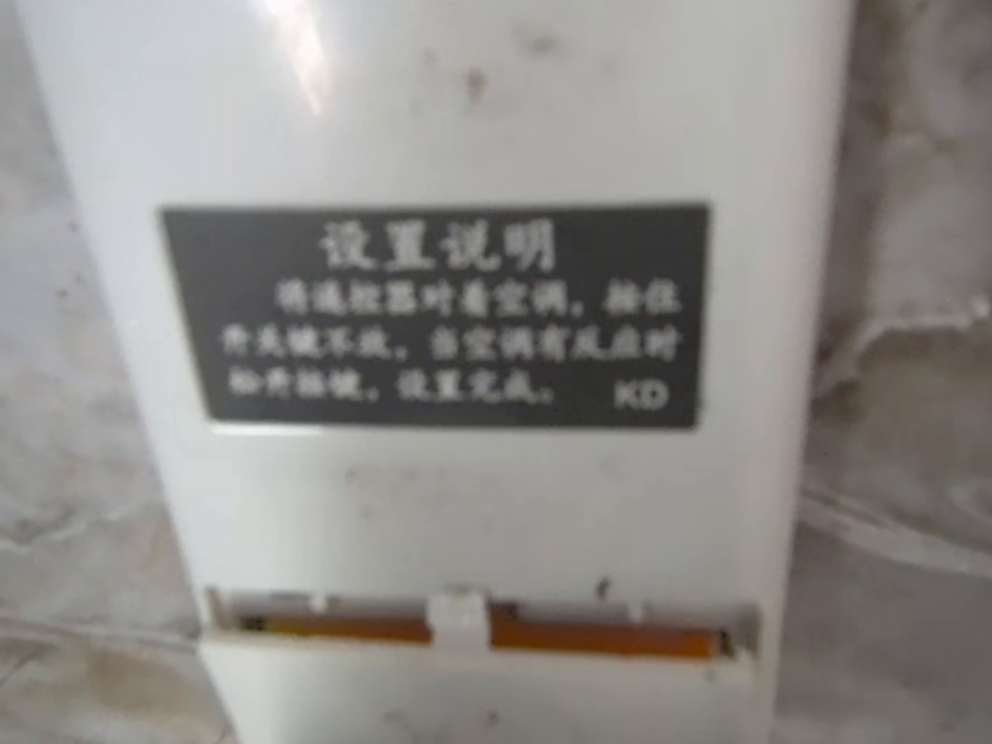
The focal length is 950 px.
Query: what is distance of the black label to the camera
In inches, please. Round it.
Result: 3
